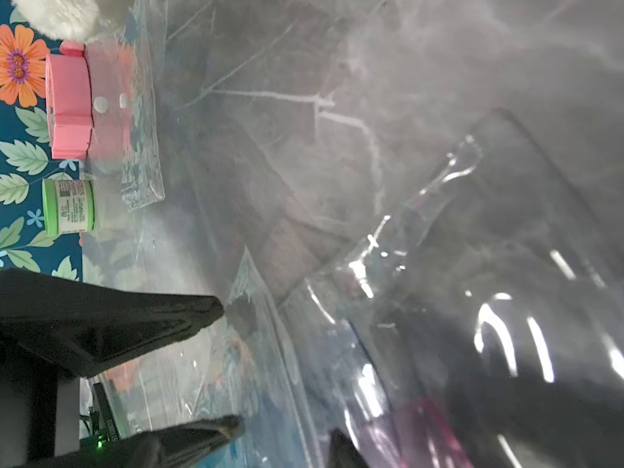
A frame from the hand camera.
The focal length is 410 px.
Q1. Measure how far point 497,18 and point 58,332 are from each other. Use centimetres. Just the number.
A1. 15.4

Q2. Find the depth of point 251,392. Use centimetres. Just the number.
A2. 17.8

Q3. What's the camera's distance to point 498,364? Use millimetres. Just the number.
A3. 95

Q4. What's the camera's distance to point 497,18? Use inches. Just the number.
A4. 3.5

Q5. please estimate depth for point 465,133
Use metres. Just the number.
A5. 0.097

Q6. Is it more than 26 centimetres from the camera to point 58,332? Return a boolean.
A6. false

